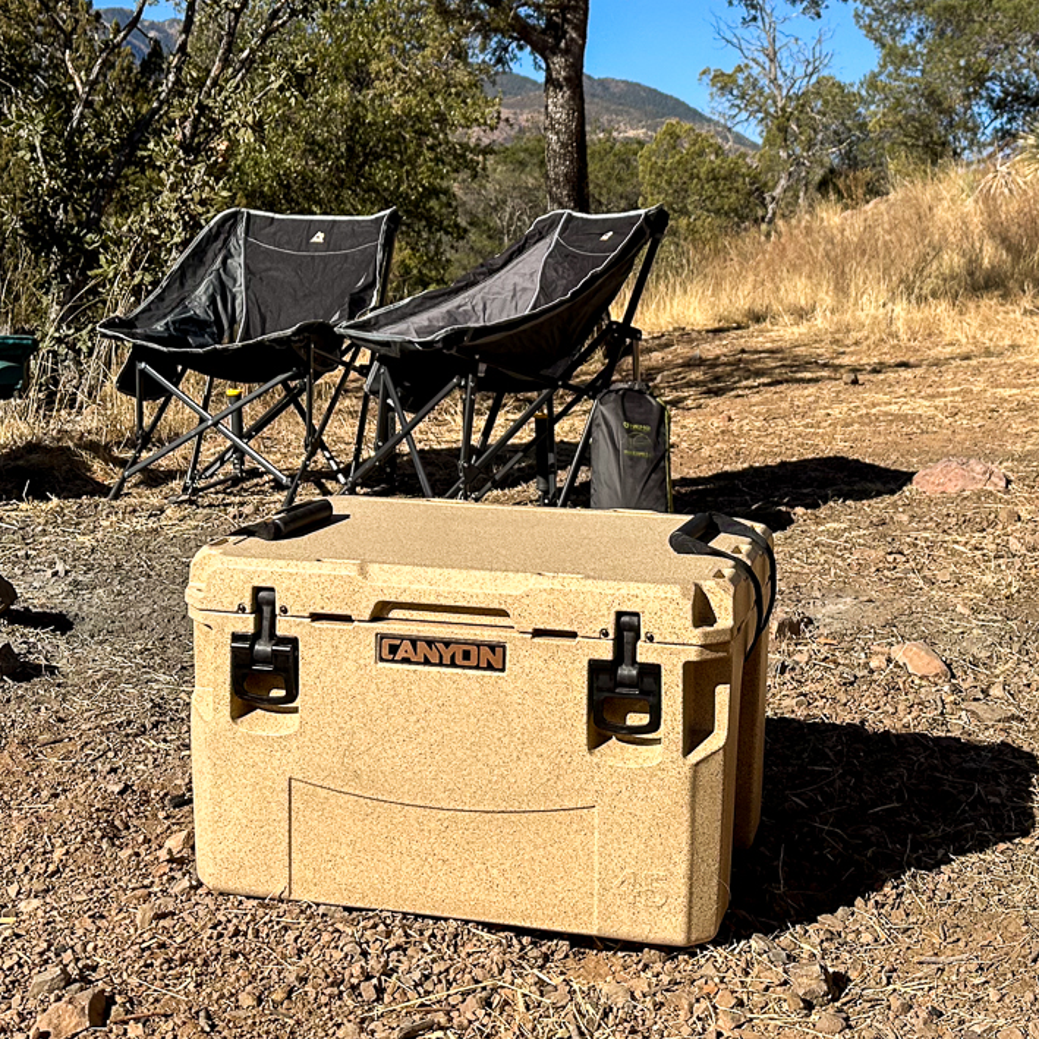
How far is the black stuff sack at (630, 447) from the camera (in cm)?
419.5
